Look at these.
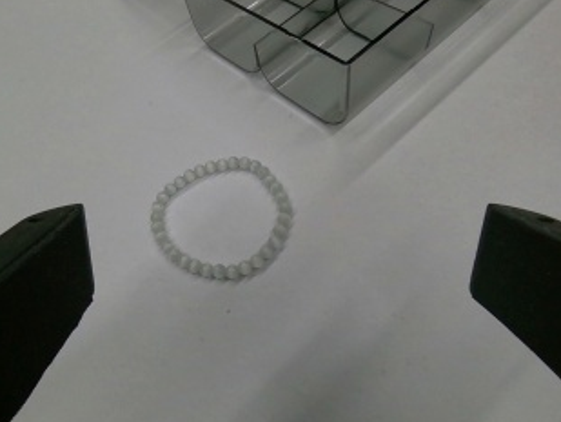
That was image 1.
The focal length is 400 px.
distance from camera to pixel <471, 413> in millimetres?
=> 134 millimeters
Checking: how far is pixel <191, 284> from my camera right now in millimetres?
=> 167 millimeters
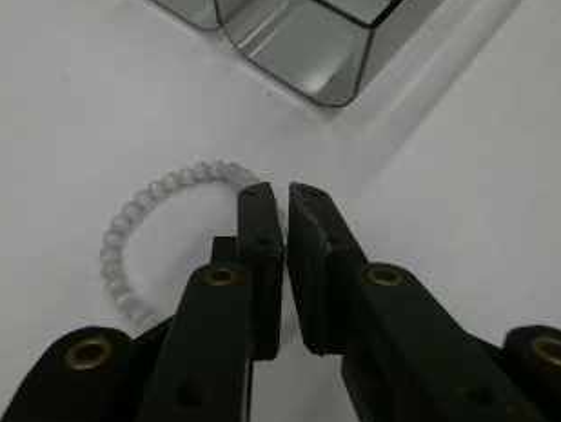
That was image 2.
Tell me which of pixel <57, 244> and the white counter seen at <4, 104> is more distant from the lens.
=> the white counter seen at <4, 104>
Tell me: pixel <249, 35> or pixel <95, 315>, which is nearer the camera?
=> pixel <95, 315>
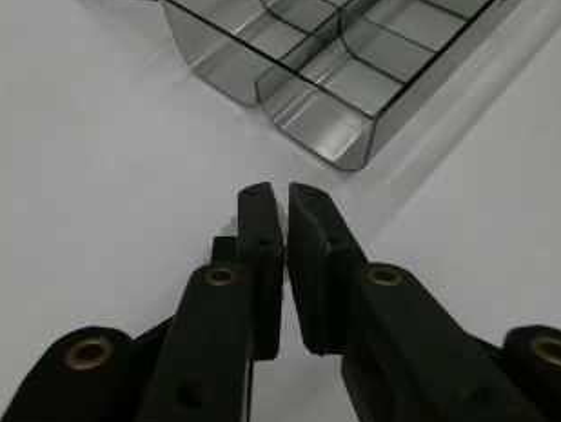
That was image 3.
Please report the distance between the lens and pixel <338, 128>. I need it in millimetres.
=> 159 millimeters
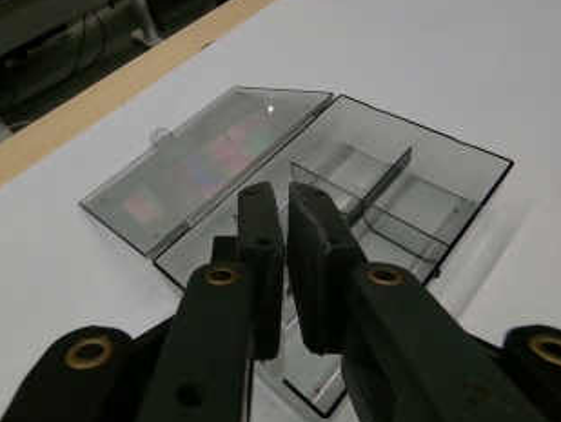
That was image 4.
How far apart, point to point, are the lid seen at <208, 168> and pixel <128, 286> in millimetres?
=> 114 millimeters
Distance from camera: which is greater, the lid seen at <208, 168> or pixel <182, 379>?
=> the lid seen at <208, 168>
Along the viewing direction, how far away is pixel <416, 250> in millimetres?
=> 253 millimeters
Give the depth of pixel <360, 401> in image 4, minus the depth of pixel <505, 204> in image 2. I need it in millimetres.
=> -60 millimeters
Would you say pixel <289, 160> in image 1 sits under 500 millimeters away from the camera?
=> yes
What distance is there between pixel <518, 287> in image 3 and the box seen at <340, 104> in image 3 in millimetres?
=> 97 millimeters
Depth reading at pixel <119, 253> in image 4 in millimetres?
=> 277 millimeters
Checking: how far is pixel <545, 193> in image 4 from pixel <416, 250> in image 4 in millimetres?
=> 103 millimeters
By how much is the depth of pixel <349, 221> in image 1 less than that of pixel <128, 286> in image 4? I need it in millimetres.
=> 86 millimeters
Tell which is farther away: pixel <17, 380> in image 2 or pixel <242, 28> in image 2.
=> pixel <242, 28> in image 2
